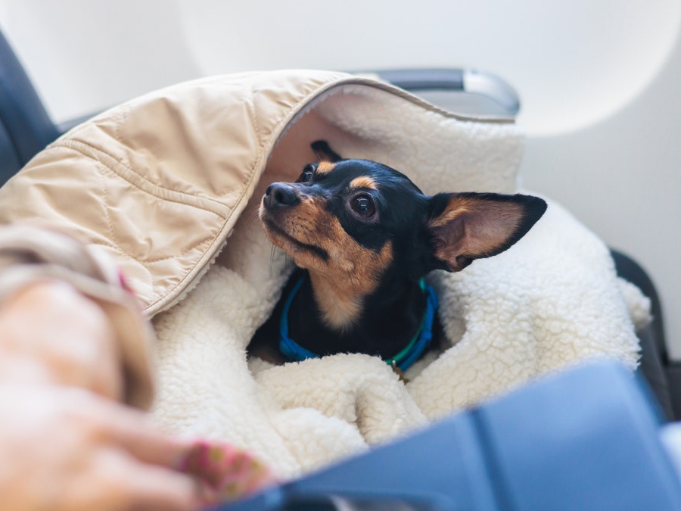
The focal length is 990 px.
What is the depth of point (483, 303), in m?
0.62
